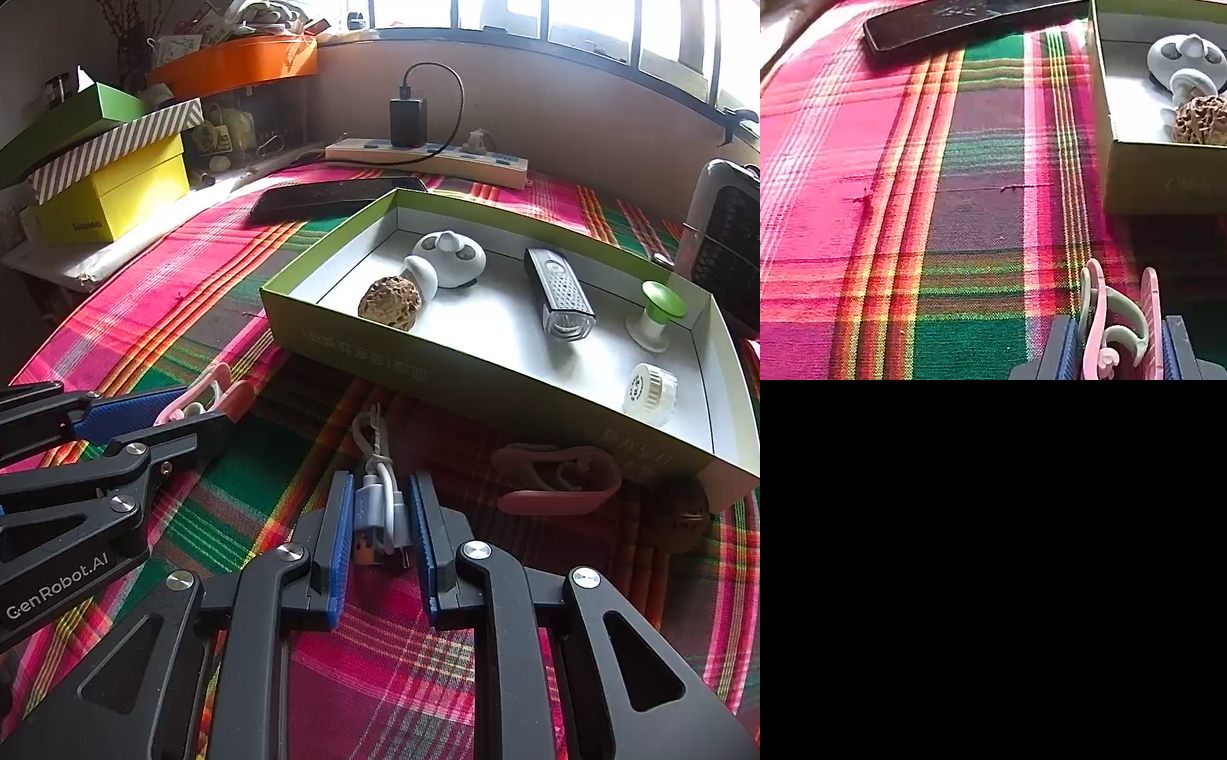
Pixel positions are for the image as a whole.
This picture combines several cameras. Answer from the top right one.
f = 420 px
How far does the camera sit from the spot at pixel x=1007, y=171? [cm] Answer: 17.7 cm.
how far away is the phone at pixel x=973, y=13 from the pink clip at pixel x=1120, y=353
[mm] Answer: 240 mm.
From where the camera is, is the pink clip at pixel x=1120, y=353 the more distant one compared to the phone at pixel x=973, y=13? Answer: No.
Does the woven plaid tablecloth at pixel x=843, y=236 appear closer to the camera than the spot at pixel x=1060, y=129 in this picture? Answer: Yes.
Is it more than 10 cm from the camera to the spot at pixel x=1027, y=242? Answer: Yes.
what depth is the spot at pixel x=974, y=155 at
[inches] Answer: 7.3 in.
